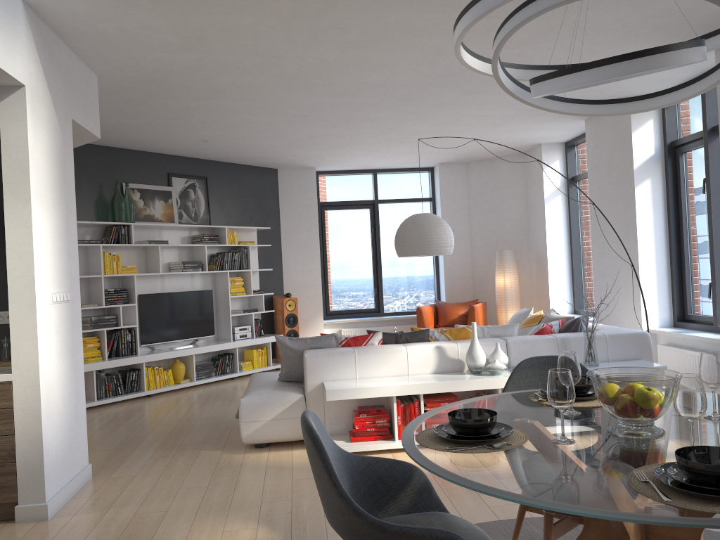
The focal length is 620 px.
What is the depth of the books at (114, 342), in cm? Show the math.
Opposite edges: (115, 331), (114, 357)
Physical size ~ 30.8 cm
Size in pixels = sqrt((115 - 114)**2 + (357 - 331)**2) = 26 px
Distance from the camera = focal length * physical size / size in pixels = 620 * 30.8 / 26 = 734.5 cm
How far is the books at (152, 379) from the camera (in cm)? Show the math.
Opposite edges: (151, 366), (152, 389)
Physical size ~ 27.3 cm
Size in pixels = sqrt((152 - 151)**2 + (389 - 366)**2) = 23 px
Distance from the camera = focal length * physical size / size in pixels = 620 * 27.3 / 23 = 735.9 cm
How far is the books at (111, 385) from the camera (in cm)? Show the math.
Opposite edges: (110, 374), (112, 396)
Physical size ~ 25.9 cm
Size in pixels = sqrt((112 - 110)**2 + (396 - 374)**2) = 22 px
Distance from the camera = focal length * physical size / size in pixels = 620 * 25.9 / 22 = 729.9 cm
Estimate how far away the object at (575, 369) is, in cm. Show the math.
Opposite edges: (565, 351), (575, 417)
Physical size ~ 24.3 cm
Size in pixels = sqrt((575 - 565)**2 + (417 - 351)**2) = 67 px
Distance from the camera = focal length * physical size / size in pixels = 620 * 24.3 / 67 = 224.9 cm
